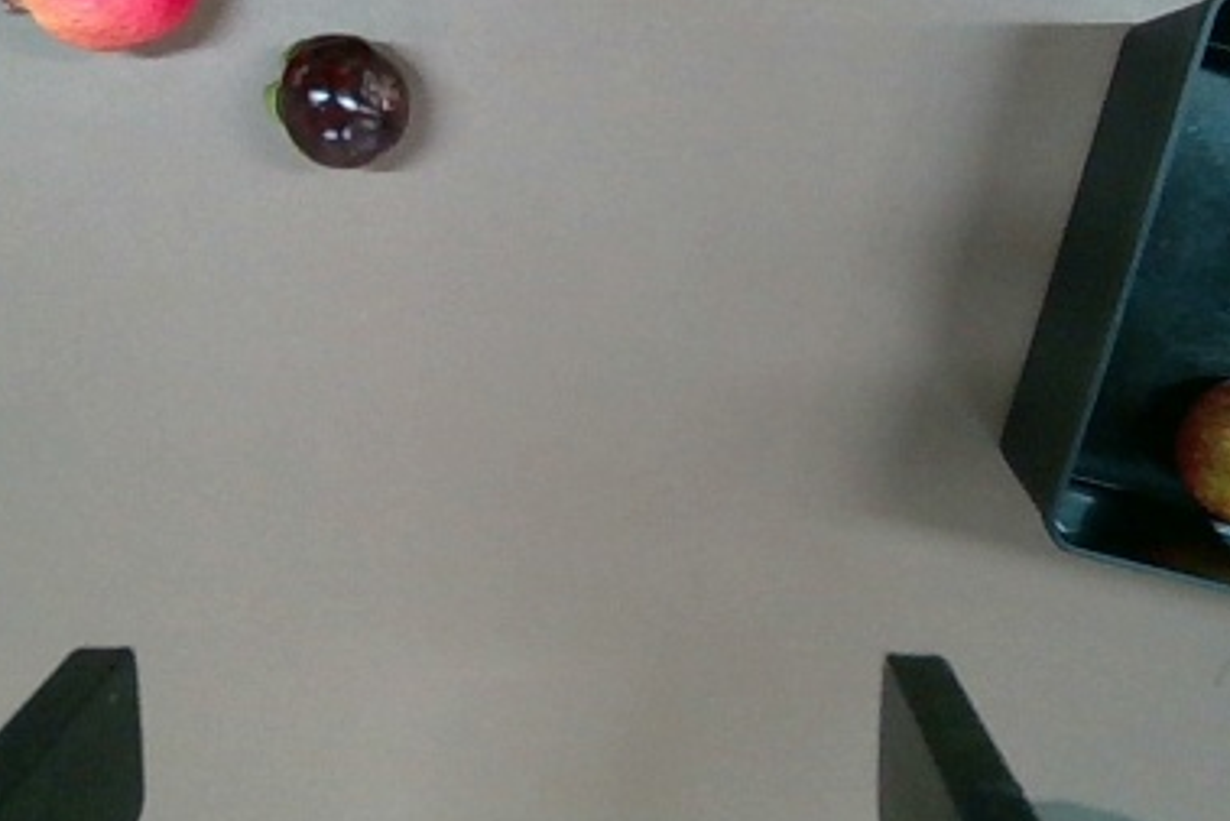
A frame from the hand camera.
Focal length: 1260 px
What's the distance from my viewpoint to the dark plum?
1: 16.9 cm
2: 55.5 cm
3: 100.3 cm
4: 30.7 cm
2
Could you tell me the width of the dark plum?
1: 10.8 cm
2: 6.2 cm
2
